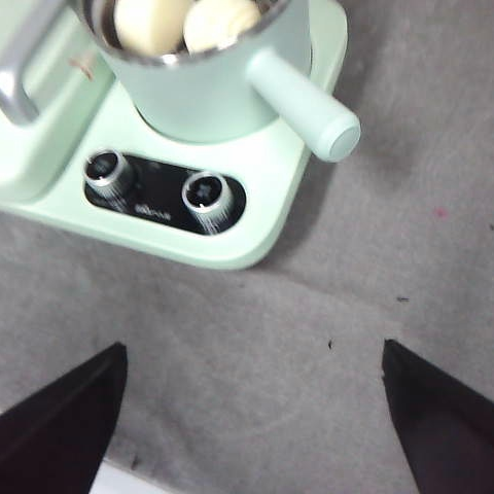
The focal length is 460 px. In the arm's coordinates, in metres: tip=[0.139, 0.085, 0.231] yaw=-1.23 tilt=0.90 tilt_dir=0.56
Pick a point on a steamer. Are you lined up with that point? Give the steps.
Steamer: pixel (215, 87)
Going straight down, the gripper lands at: (336, 443)
Gap right in the image: about -0.051 m
Gap up in the image: about 0.205 m
Image right, in the arm's axes = (cos(yaw), sin(yaw)) = (cos(-1.23), sin(-1.23)) = (0.334, -0.942)
Image up, in the arm's axes = (-sin(yaw), cos(yaw)) = (0.942, 0.334)
Move = gap right * image right + gap up * image up = -0.051 * (0.334, -0.942) + 0.205 * (0.942, 0.334) = (0.176, 0.117) m
Target = tip + move = (0.139, 0.085) + (0.176, 0.117) = (0.315, 0.202) m
Length of the move = sqrt(0.176^2 + 0.117^2) = 0.211 m
Lined up (within 0.02 m)? 0.211 >= 0.02, so no
